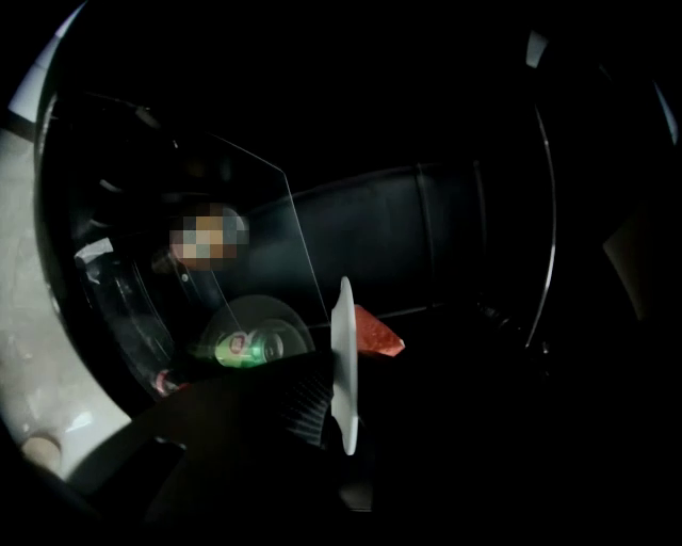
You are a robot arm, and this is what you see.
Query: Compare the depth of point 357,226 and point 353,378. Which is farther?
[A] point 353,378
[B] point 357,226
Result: B
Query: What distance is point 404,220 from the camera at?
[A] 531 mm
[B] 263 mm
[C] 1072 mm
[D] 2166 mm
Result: B
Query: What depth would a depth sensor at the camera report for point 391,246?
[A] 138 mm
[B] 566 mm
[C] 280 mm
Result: C
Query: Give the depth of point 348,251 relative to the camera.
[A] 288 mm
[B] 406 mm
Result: A
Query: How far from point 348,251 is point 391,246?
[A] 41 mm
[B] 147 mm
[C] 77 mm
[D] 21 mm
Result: C
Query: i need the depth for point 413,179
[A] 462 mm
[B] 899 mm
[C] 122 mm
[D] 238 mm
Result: D
